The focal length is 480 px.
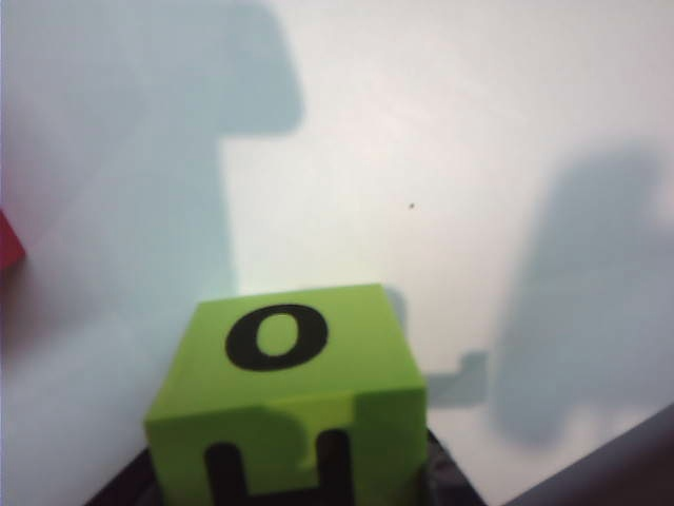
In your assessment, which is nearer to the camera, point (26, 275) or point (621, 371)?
point (26, 275)

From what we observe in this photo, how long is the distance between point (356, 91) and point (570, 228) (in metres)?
0.07

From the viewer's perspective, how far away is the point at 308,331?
109mm

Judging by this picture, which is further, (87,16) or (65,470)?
(65,470)

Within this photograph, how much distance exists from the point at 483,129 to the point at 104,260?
104mm

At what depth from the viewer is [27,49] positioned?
10.9 cm

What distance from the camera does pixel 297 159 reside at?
0.12 metres

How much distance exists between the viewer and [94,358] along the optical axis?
133mm

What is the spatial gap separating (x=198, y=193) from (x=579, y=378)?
0.417ft

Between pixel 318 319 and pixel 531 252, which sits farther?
pixel 531 252

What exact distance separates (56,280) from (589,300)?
0.489 ft

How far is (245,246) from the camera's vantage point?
5.03 inches

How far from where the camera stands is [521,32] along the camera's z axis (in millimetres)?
118

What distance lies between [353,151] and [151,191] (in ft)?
0.17

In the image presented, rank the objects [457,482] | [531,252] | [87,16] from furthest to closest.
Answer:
[531,252]
[87,16]
[457,482]

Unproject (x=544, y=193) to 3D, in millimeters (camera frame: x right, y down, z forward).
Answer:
(54, -17, 131)

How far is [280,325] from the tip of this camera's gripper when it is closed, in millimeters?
29

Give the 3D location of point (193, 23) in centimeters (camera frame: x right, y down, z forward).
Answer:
(-3.5, -5.3, 11.1)

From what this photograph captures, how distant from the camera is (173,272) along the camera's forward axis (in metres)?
0.13

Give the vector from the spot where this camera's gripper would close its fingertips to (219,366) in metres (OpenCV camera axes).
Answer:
(-0.016, -0.015, 0.002)

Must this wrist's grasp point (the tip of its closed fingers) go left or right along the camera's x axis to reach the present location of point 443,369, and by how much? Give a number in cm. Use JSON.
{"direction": "right", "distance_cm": 3.9}

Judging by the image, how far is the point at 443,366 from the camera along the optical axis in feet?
0.48

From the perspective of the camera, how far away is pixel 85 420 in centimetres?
13.9

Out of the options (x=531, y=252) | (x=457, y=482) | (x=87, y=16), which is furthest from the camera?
(x=531, y=252)

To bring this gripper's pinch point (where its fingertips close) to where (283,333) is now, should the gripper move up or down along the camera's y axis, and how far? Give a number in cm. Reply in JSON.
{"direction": "up", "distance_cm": 2.0}

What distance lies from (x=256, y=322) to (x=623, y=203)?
0.346ft

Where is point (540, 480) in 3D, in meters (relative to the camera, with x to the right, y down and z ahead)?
(0.066, 0.076, 0.162)
